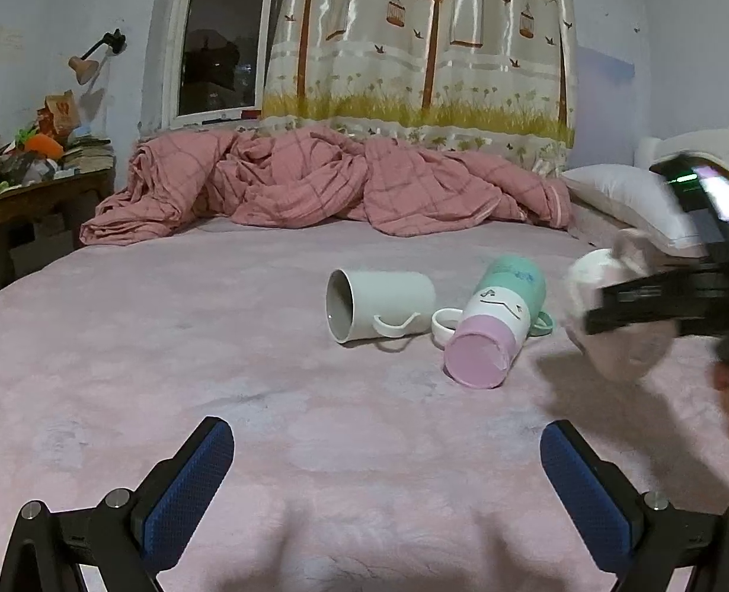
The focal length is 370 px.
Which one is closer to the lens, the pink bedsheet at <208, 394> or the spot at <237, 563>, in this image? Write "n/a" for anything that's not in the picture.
the spot at <237, 563>
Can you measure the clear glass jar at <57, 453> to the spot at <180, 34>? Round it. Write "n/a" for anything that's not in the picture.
n/a
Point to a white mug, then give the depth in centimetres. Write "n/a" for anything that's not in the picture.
<380, 305>, 39 cm
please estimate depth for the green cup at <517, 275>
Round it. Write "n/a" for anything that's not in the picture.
roughly 42 cm
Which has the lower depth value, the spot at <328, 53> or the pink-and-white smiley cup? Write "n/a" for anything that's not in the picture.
the pink-and-white smiley cup
